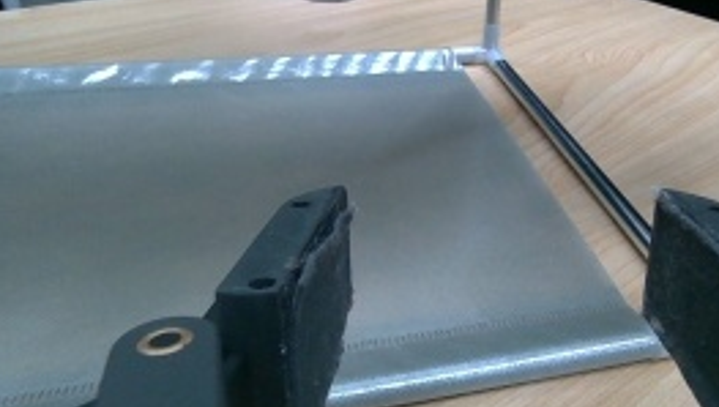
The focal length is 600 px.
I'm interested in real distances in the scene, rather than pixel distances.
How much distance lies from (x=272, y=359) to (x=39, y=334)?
0.17 meters

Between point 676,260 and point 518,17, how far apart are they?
44.5 cm

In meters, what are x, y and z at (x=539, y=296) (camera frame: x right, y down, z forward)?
(0.068, 0.035, 0.217)

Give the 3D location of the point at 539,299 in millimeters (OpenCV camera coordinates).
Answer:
(68, 36, 215)

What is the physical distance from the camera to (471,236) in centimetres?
24.8

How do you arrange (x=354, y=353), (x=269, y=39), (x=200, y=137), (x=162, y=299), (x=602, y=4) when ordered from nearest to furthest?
(x=354, y=353)
(x=162, y=299)
(x=200, y=137)
(x=269, y=39)
(x=602, y=4)

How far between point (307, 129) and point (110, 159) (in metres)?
0.10

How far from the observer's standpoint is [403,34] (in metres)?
0.45

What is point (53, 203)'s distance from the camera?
27.3 cm

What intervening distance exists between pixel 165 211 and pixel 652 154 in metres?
0.24

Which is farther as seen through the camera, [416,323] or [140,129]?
[140,129]

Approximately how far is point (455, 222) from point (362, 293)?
0.191 ft

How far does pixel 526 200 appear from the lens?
10.57 inches

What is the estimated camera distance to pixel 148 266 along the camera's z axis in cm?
23.8

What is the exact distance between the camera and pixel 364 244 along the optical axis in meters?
0.24

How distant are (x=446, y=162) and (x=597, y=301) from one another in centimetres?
11.1

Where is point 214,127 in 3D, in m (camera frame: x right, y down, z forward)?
(-0.075, -0.041, 0.328)

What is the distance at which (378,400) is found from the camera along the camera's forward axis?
7.20 inches

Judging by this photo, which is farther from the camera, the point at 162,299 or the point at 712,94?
the point at 712,94

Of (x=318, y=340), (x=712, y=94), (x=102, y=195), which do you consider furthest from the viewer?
(x=712, y=94)

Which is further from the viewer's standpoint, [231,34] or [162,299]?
[231,34]

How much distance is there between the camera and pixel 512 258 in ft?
0.77

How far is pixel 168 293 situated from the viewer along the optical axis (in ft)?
0.74
